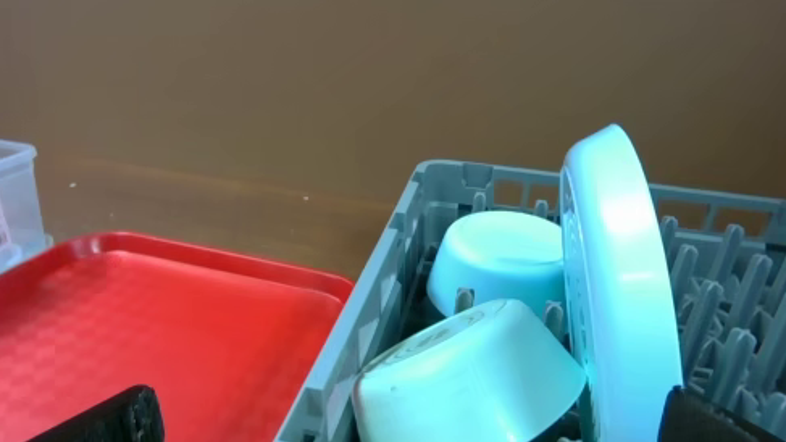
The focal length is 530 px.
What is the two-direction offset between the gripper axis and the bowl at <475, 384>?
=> Aligning the claw with the bowl at <475, 384> in gripper coordinates takes 25 mm right and 76 mm down.
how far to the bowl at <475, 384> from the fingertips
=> Estimated at 123 mm.
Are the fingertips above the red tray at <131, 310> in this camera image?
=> No.
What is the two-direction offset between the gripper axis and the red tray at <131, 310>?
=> The gripper should go 226 mm left and 167 mm down.
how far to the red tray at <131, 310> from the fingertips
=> Estimated at 394 mm.
